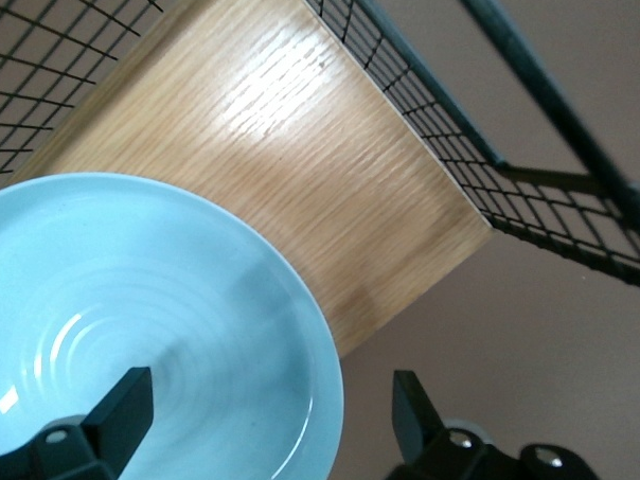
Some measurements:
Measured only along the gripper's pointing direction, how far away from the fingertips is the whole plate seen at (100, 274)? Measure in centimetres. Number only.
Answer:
1.1
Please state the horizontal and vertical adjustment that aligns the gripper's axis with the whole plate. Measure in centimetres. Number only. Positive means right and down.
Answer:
(-7.4, -4.1)
